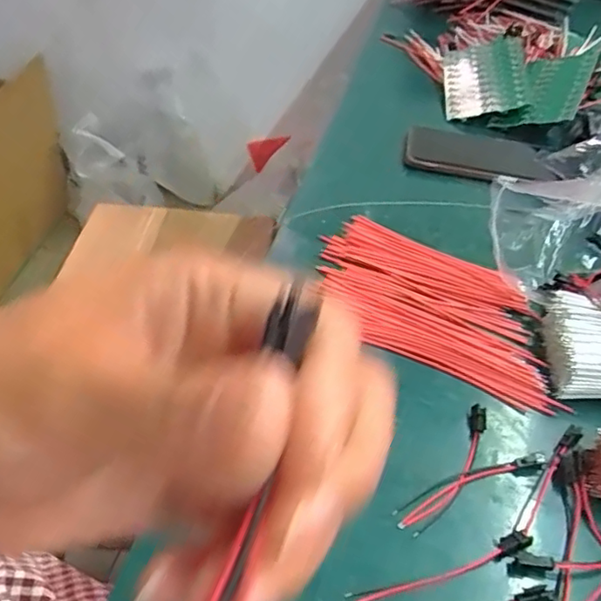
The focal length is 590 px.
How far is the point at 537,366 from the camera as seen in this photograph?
1.320 ft

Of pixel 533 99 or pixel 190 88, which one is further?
pixel 190 88

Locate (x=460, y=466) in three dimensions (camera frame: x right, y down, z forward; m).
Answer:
(0.094, 0.097, 0.346)

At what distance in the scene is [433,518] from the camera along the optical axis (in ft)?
1.050

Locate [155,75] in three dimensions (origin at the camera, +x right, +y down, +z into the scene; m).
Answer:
(-0.362, -0.562, 1.495)

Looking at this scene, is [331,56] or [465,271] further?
[331,56]

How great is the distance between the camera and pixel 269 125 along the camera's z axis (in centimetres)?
144.1

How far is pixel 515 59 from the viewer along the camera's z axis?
69.0 centimetres

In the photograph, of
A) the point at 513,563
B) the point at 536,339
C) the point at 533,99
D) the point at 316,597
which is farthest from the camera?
the point at 533,99

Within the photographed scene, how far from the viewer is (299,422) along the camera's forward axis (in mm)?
96

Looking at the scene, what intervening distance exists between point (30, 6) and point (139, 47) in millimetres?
307

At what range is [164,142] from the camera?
1.597 metres

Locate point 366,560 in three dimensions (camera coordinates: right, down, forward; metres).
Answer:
(0.034, 0.132, 0.298)

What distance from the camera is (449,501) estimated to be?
33.0cm

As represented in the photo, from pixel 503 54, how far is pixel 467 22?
0.711 feet

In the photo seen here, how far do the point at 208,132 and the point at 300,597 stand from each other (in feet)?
4.562

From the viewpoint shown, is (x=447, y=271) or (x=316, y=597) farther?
(x=447, y=271)

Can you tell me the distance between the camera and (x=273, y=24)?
4.089 ft

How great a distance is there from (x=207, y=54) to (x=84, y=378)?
1424 millimetres

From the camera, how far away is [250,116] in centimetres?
145.7

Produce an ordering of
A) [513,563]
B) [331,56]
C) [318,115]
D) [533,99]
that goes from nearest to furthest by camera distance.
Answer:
1. [513,563]
2. [533,99]
3. [331,56]
4. [318,115]

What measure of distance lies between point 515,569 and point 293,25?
3.774ft

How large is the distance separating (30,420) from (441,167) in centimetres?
51.4
